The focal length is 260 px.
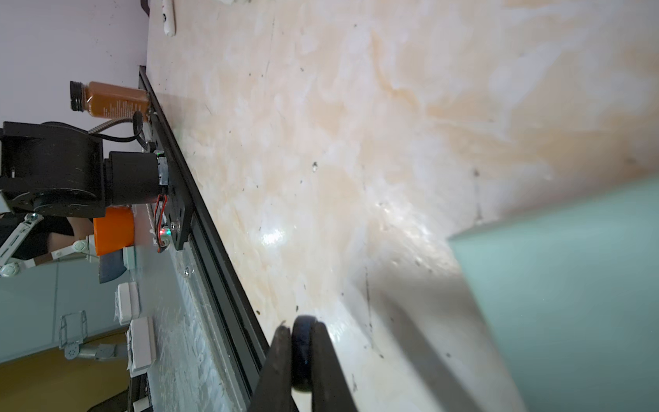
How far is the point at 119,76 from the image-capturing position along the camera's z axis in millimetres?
472

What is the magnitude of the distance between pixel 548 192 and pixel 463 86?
0.119 feet

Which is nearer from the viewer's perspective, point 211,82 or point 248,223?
point 248,223

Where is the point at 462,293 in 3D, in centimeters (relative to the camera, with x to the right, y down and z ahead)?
(4.1, 2.5, 8.9)

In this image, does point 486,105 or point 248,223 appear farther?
point 248,223

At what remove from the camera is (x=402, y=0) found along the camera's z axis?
9.5cm

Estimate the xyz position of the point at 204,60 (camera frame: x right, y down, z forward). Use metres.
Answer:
(-0.122, -0.131, 0.235)

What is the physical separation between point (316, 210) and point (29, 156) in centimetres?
28.6

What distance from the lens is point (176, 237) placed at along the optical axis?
0.295 metres

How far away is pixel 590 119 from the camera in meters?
0.067

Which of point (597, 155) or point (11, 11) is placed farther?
point (11, 11)

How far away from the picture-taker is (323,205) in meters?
0.132

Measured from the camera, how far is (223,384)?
0.220 m

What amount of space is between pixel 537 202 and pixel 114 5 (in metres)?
0.654

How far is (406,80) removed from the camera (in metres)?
0.096

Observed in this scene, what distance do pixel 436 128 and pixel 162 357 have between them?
20.41 inches

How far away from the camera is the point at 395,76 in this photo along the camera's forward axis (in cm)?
9.9

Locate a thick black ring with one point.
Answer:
[303,367]
